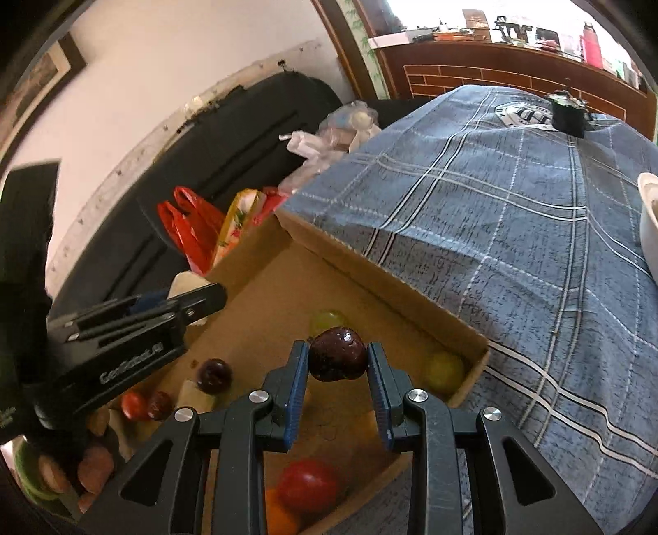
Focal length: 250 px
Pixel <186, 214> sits 74.8 cm from the camera.
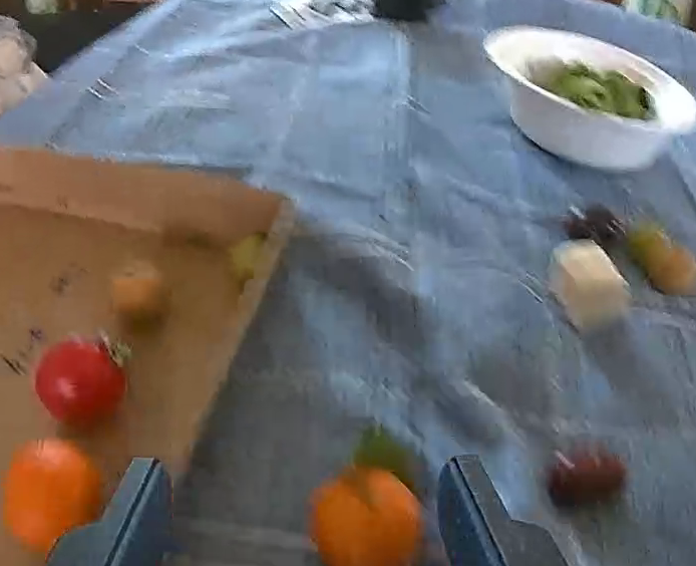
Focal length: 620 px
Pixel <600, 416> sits 23.7 cm from the camera.
